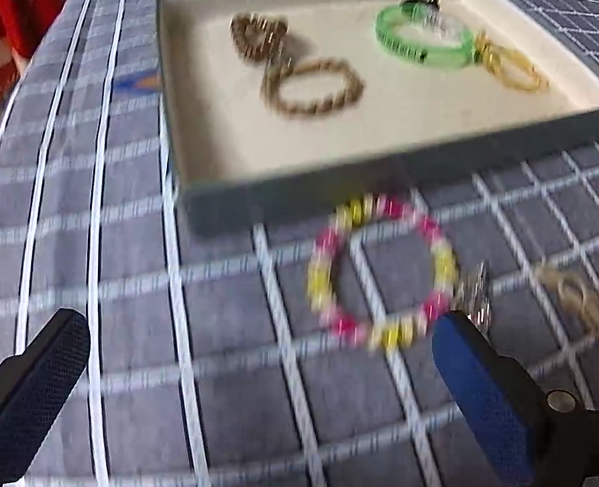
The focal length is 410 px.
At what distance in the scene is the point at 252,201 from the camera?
0.168m

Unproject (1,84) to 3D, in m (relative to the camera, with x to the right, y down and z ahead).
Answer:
(-0.604, -0.309, 0.634)

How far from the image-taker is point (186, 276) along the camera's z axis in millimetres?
173

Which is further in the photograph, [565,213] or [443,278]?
[565,213]

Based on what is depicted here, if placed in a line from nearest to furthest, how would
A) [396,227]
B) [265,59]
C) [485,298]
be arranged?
[485,298], [396,227], [265,59]

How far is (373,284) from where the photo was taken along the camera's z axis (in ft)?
0.568

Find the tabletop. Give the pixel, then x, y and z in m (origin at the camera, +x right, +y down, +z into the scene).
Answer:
(135, 406), at (-0.061, 0.064, 0.142)

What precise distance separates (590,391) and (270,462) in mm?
139

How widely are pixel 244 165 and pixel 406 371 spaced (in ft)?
0.405

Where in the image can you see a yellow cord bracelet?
(514,70)

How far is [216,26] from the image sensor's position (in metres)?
0.282

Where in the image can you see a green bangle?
(424, 40)

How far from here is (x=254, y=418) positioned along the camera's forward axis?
0.466ft

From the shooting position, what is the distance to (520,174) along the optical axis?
21.0 centimetres

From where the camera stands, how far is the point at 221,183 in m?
0.156

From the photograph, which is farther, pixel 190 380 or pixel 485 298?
pixel 485 298

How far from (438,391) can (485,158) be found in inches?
4.63

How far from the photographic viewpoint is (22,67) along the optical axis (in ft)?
2.030

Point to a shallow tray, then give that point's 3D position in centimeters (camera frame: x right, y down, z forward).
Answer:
(390, 154), at (3.9, -3.6, 16.8)

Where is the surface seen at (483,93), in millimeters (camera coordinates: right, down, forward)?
(125, -96, 244)

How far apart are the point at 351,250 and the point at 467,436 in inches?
3.70

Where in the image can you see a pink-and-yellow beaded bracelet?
[380,272]
